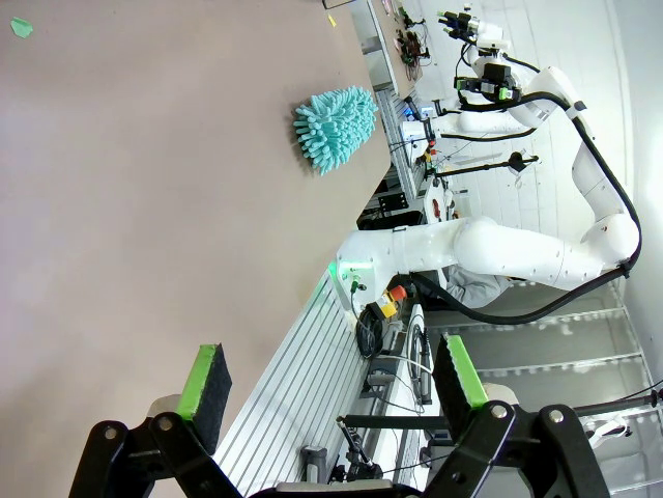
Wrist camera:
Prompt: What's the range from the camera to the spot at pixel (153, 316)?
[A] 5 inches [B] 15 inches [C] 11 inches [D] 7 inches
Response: [C] 11 inches

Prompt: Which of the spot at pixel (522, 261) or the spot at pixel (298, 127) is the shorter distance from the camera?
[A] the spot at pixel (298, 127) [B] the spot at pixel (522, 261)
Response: [A] the spot at pixel (298, 127)

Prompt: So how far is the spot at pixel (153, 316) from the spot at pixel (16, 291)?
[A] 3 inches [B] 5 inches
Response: [B] 5 inches

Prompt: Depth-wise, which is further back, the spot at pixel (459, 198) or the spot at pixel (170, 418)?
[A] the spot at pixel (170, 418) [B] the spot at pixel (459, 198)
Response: [B] the spot at pixel (459, 198)

